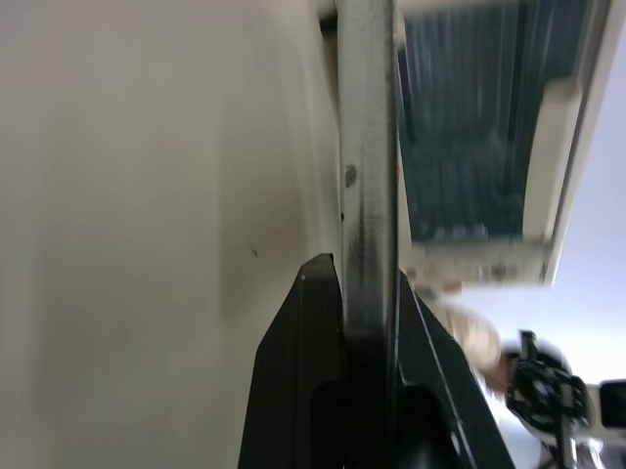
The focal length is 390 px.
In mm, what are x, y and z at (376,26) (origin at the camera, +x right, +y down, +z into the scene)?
(10, -32, 58)

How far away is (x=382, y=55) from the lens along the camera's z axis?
0.191 ft

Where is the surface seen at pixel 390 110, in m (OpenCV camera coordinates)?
(0.012, -0.019, 0.059)

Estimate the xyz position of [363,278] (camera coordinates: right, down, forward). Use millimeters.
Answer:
(8, 7, 59)

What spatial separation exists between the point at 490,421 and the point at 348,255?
0.034 meters

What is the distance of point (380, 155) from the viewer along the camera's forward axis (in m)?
0.059

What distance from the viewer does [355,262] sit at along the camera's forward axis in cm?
5.9

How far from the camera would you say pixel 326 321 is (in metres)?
0.069

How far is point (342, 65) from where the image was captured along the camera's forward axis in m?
0.059

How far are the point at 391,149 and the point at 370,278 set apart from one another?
20 mm

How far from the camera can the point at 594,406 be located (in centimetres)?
31.2

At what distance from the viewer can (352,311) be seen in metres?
0.060

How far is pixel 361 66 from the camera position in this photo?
5.8cm

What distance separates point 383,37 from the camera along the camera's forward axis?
58 millimetres
